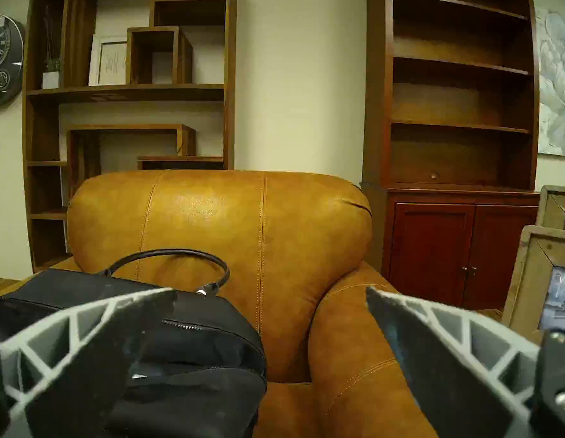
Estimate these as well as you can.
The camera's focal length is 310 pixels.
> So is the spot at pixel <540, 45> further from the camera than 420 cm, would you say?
Nope.
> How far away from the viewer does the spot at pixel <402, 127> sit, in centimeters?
168.3 cm.
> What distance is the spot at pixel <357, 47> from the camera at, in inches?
66.9 in.
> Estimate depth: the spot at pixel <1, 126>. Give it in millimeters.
1668 mm.
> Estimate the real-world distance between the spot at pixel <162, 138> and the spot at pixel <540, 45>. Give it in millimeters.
2501 mm.
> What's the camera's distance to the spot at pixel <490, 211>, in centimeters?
147.5 cm.
